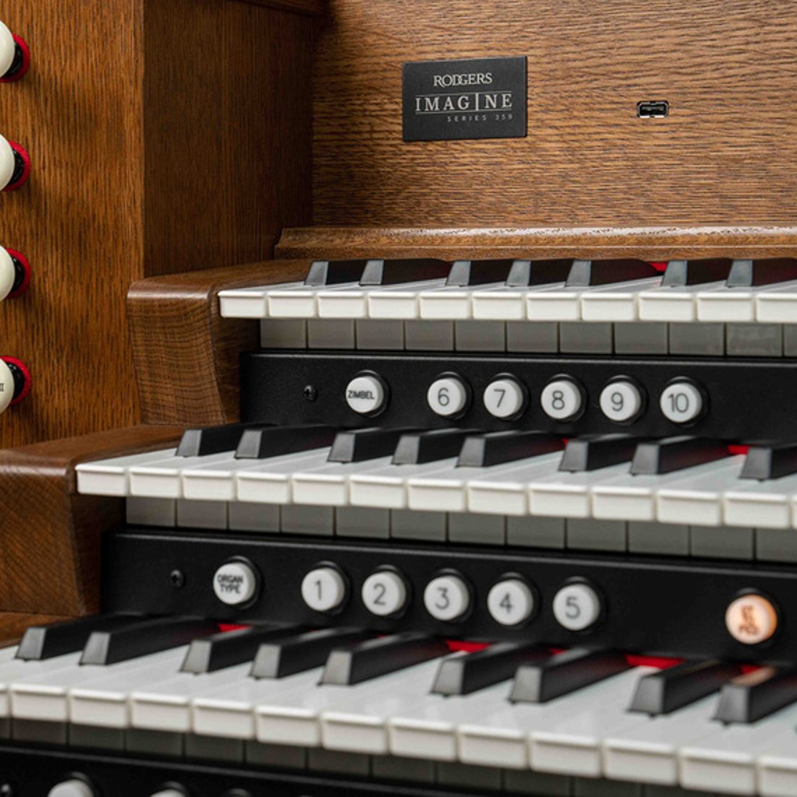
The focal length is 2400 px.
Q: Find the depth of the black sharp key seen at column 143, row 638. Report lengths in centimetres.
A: 102.3
